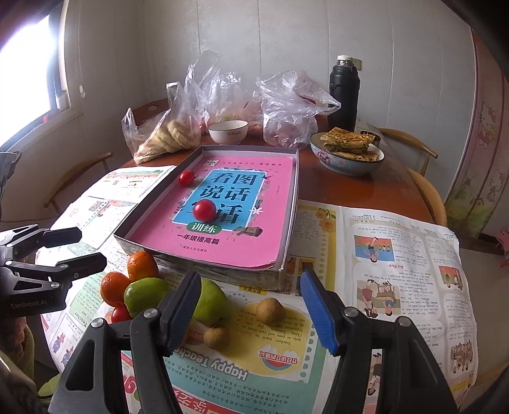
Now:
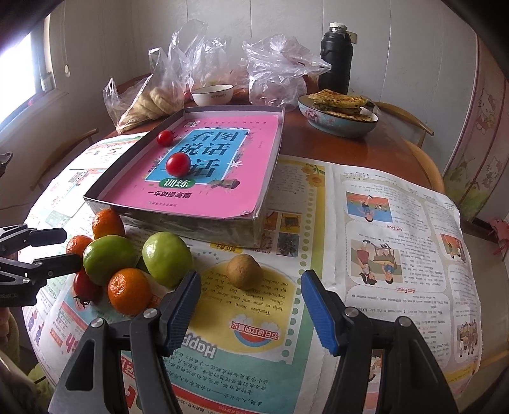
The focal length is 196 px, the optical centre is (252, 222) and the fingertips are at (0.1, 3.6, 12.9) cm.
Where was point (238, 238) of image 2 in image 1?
[264, 283]
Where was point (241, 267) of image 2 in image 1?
[270, 309]
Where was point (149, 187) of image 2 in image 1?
[177, 229]
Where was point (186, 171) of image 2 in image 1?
[212, 217]
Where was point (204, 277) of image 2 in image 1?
[236, 315]
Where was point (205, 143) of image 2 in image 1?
[227, 186]
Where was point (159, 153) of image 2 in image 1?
[182, 193]
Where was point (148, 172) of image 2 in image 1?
[174, 213]
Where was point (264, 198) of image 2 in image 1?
[286, 249]
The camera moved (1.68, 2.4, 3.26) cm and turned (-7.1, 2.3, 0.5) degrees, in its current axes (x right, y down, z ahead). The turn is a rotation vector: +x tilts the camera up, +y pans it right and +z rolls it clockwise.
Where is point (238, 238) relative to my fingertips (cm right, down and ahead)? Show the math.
Same point in image 1: (264, 283)
Lens distortion: too large to triangulate
Depth: about 16.2 cm
Right of the camera = (x - centre x) * depth / focal length = (238 - 252) * 16.2 / 196 = -1.2 cm
Down from the camera = (y - centre y) * depth / focal length = (238 - 222) * 16.2 / 196 = 1.3 cm
Offset = (right, down, depth) - fingertips = (-1.2, 1.3, 16.2) - (0.1, 3.6, 12.9) = (-1.3, -2.3, 3.3) cm
Between the fingers? no
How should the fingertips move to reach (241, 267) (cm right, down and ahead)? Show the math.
Same point in image 1: (270, 309)
Lens distortion: too large to triangulate
Depth: about 13.7 cm
Right of the camera = (x - centre x) * depth / focal length = (241 - 252) * 13.7 / 196 = -0.8 cm
Down from the camera = (y - centre y) * depth / focal length = (267 - 222) * 13.7 / 196 = 3.1 cm
Offset = (right, down, depth) - fingertips = (-0.8, 3.1, 13.7) - (0.1, 3.6, 12.9) = (-0.9, -0.5, 0.8) cm
Between the fingers? maybe
